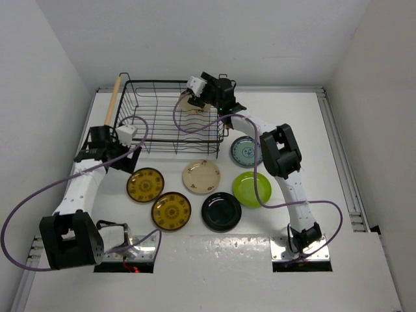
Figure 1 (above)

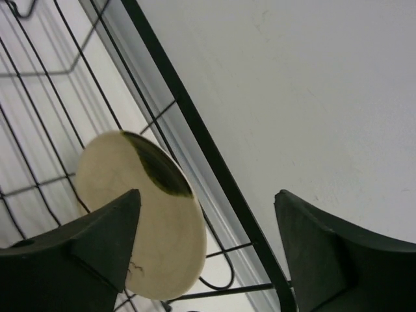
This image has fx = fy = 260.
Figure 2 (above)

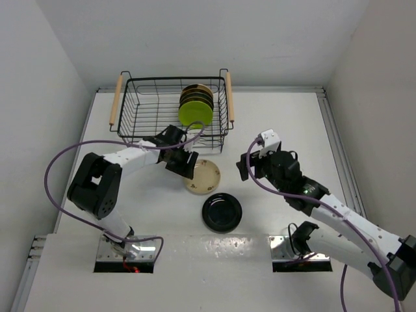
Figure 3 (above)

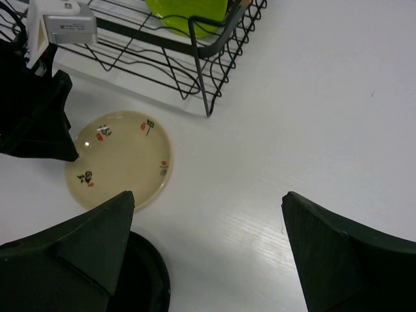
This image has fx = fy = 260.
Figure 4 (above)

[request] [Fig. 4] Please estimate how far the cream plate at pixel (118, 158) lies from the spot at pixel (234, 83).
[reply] 20.8 cm
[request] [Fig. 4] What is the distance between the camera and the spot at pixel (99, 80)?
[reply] 41.6 cm
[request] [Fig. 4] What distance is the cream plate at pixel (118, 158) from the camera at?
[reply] 36.4 cm
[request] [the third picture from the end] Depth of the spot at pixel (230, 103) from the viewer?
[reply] 37.3 cm
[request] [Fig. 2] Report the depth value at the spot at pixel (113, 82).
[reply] 35.5 cm
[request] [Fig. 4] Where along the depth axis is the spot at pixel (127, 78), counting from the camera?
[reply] 41.4 cm
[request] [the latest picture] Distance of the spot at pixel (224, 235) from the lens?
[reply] 32.3 cm
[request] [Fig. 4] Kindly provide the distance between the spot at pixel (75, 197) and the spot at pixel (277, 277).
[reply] 27.9 cm
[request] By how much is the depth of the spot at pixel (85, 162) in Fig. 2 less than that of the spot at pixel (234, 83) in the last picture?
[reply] 16.8 cm
